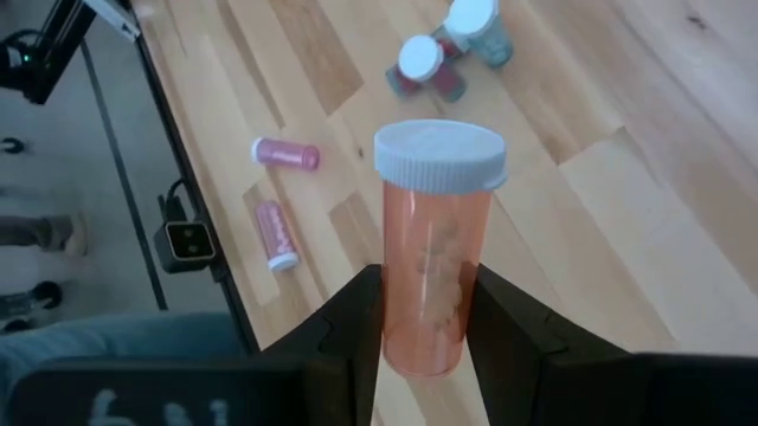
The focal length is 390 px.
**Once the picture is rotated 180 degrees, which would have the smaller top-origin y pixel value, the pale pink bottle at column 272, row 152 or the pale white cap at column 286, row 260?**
the pale white cap

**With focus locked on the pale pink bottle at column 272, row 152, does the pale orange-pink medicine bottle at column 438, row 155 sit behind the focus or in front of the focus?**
in front of the focus

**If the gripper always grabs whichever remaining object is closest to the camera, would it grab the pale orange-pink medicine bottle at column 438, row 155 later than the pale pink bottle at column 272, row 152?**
no

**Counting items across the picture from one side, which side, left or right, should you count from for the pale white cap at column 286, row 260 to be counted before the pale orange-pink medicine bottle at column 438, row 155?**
left

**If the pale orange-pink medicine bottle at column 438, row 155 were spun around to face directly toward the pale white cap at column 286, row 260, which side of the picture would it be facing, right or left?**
left

